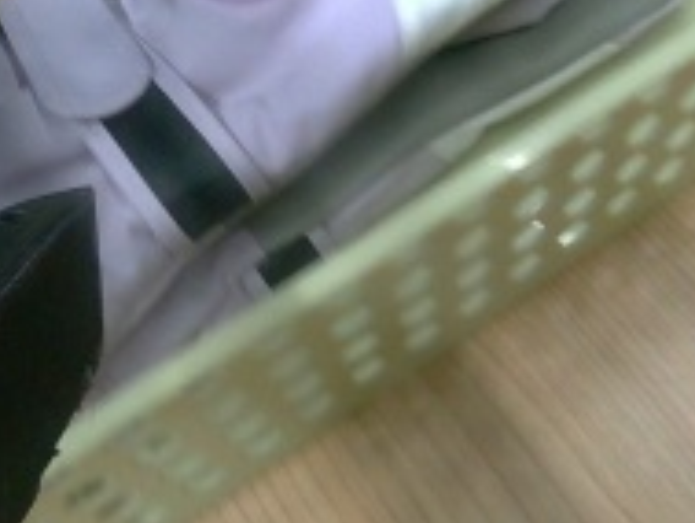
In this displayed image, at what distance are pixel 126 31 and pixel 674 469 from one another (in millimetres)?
162

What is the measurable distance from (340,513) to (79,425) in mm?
87

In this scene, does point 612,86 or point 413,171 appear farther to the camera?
point 413,171

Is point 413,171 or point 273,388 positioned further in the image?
point 413,171

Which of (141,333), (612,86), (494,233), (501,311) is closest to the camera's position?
(612,86)

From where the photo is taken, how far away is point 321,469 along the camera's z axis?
202 mm

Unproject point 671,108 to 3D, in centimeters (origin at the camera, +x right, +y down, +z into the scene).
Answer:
(6.8, -3.2, 16.8)

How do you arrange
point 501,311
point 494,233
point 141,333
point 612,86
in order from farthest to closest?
point 501,311 → point 141,333 → point 494,233 → point 612,86

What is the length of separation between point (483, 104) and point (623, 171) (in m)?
0.05

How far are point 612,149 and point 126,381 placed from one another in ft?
0.39

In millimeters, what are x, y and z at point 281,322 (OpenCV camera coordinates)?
(-11, 10, 134)

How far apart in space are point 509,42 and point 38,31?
0.13m

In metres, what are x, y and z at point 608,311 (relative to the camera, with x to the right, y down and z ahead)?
(0.067, 0.012, 0.209)

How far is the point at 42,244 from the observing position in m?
0.07

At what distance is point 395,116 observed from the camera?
218 millimetres

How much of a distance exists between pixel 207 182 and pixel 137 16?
0.05 metres

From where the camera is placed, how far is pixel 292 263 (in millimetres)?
206

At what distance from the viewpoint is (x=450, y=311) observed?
0.616ft

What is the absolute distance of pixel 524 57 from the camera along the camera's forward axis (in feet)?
0.74

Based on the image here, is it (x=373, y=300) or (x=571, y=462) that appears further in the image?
(x=571, y=462)

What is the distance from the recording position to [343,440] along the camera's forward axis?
20.4 centimetres

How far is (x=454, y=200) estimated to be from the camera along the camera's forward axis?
0.449 ft

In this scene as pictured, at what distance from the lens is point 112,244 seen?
0.549ft
